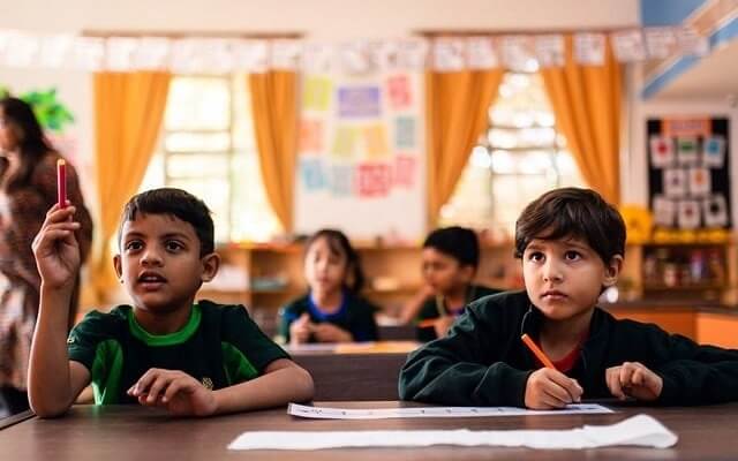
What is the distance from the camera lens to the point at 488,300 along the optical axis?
1652mm

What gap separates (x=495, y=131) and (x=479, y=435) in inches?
282

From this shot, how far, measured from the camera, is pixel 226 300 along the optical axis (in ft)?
25.8

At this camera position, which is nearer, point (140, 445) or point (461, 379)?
point (140, 445)

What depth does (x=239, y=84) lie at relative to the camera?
26.5ft

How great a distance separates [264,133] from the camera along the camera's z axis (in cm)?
789

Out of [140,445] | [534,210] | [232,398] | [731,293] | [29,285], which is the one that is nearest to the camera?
[140,445]

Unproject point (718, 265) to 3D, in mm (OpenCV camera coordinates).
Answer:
(2853, 287, 7785)

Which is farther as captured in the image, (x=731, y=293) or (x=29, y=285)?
(x=731, y=293)

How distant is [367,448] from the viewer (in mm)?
1017

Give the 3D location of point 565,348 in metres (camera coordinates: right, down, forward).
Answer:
(0.34, 0.20, 1.64)

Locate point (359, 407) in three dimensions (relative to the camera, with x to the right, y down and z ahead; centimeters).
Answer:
(-1, 25, 137)

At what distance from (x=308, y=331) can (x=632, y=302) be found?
3.75 metres

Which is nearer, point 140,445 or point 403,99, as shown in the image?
point 140,445

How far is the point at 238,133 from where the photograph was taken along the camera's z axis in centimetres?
807

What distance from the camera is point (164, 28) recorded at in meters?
8.02

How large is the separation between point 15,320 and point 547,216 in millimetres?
1663

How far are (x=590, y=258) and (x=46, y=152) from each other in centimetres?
180

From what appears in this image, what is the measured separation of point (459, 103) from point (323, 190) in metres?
1.34

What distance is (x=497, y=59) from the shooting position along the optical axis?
757 cm

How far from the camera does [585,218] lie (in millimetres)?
1573

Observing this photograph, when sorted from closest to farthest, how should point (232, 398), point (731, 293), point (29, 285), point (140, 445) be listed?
point (140, 445), point (232, 398), point (29, 285), point (731, 293)

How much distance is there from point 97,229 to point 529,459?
744cm
